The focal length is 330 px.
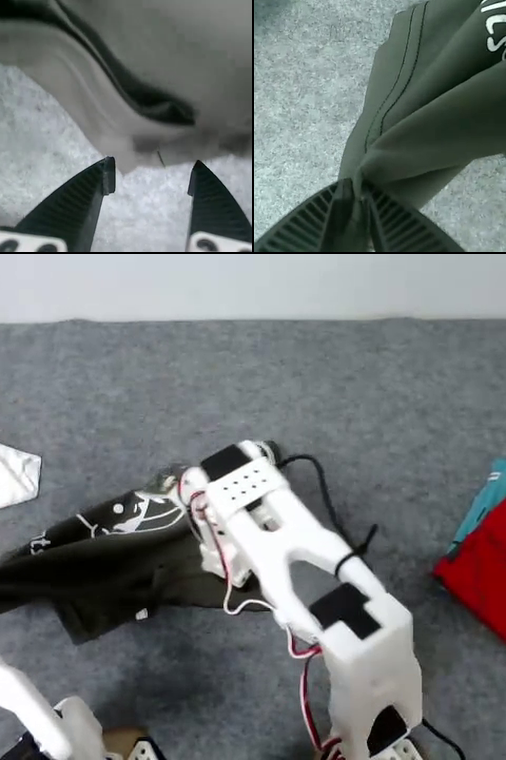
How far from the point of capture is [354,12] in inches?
6.99

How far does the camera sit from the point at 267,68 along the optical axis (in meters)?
0.183

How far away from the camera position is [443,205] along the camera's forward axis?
0.186m

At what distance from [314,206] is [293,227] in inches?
0.47

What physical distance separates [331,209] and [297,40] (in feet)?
0.343

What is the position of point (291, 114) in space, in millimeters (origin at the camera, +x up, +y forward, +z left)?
(6, 184, 49)

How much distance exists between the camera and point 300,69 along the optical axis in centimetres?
18.2

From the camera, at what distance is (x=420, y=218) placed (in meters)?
0.105

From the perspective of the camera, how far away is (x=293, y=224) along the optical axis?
102mm

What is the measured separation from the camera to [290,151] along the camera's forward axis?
0.185m

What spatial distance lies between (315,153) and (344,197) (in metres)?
0.070

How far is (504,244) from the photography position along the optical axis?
19.2 centimetres

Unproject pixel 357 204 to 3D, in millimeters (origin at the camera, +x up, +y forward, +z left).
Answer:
(-29, 122, 8)

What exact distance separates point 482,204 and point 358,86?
0.094 m

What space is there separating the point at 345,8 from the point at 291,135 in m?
0.074

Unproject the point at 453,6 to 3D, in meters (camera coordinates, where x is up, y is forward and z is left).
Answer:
(0.057, 0.161, -0.035)

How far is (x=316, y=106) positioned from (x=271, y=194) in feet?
0.183

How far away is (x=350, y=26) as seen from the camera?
0.179 metres
